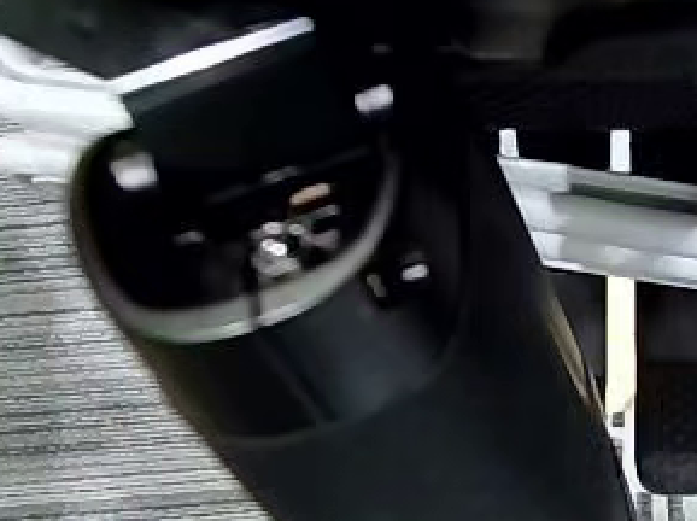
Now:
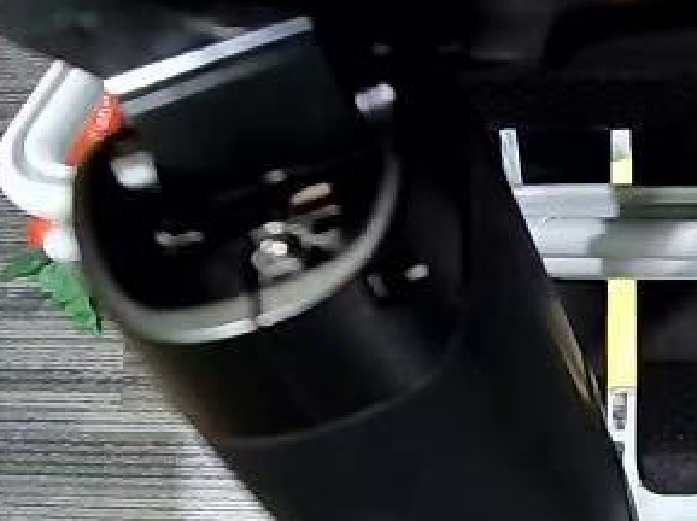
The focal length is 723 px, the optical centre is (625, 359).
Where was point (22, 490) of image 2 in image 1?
out of view
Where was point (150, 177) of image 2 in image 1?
on the gripper
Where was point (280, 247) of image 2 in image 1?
on the gripper
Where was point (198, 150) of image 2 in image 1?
on the gripper
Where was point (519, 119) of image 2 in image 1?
on the gripper
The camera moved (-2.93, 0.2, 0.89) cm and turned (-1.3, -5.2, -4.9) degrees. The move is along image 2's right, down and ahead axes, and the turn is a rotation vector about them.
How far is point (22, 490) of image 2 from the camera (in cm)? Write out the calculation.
Same point in image 1: out of view, so can't triangulate
Depth ≈ 58.2 cm
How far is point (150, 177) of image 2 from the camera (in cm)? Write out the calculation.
Same point in image 1: it moves with the camera, so can't triangulate
Depth ≈ 5.0 cm
